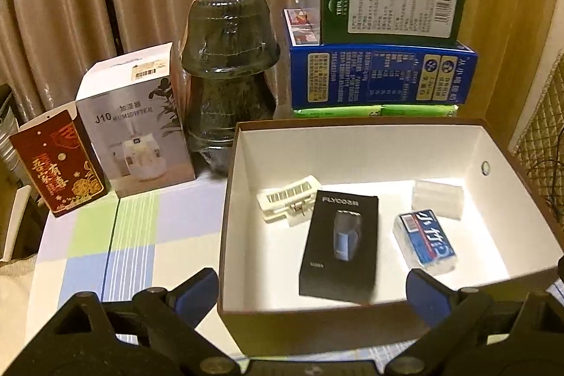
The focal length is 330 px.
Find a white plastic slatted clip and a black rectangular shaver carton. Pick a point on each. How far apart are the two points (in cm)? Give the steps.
White plastic slatted clip: pixel (288, 200), depth ~ 41.0 cm
Black rectangular shaver carton: pixel (340, 250), depth ~ 34.0 cm
Difference across the image ~ 7.9 cm
Depth difference = 41.0 - 34.0 = 7.0 cm
Straight-line distance = sqrt(difference across the image**2 + depth difference**2) = sqrt(7.9**2 + 7.0**2) = 10.6 cm
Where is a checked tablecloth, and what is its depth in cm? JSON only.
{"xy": [115, 239], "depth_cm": 38.8}
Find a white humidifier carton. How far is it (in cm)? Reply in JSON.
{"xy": [139, 134], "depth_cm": 38.2}
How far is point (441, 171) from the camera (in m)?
0.467
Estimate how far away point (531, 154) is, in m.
0.813
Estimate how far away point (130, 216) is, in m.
0.417
